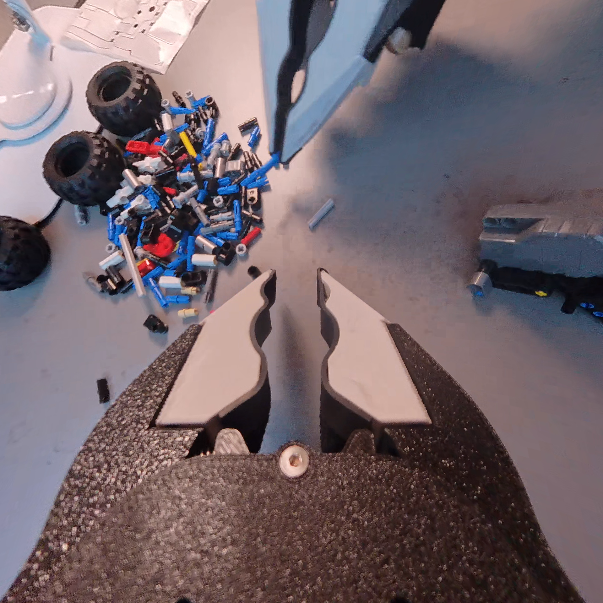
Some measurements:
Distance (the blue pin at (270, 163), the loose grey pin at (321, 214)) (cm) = 5.4
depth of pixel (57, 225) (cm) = 20.7
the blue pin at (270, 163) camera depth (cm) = 18.0
